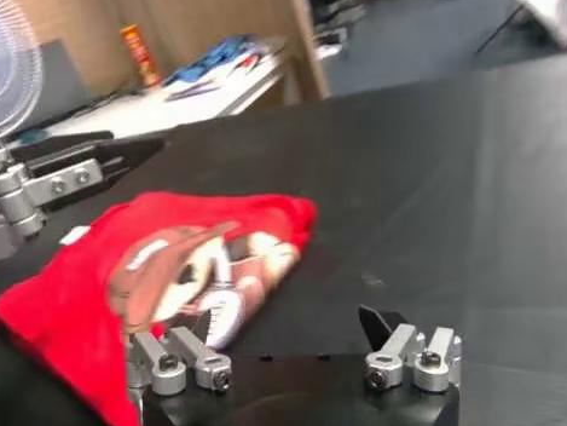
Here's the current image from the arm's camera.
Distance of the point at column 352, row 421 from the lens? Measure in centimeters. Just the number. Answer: 12.6
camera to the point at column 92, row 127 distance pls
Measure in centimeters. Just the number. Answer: 117.7
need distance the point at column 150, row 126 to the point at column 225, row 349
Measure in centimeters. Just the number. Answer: 77.7
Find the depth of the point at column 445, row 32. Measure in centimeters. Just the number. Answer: 367.8
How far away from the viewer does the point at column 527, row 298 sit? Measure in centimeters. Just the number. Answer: 23.9
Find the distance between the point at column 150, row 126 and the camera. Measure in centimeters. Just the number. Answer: 94.1
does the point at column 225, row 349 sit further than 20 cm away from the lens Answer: Yes.
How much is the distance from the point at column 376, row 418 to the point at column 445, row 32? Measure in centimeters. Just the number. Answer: 418.5
